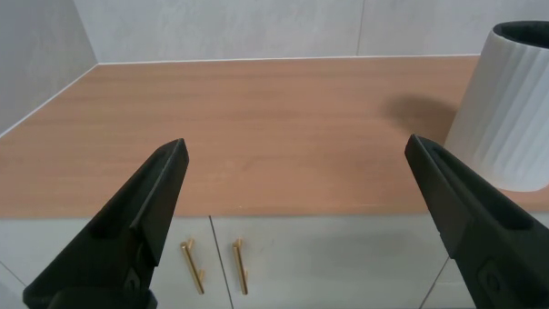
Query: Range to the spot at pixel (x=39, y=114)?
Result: around 670 mm
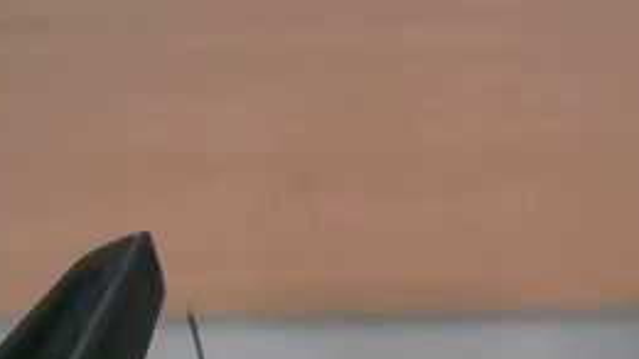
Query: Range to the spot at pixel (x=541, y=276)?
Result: around 363 mm
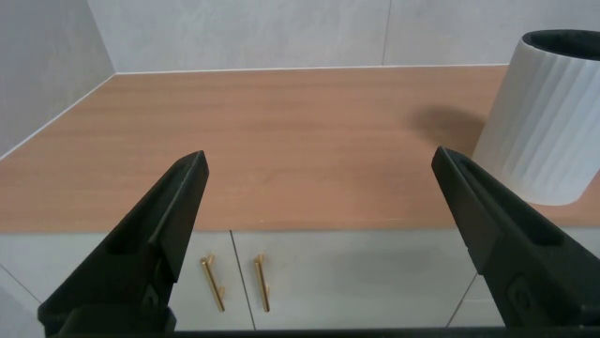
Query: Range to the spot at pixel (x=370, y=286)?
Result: around 551 mm
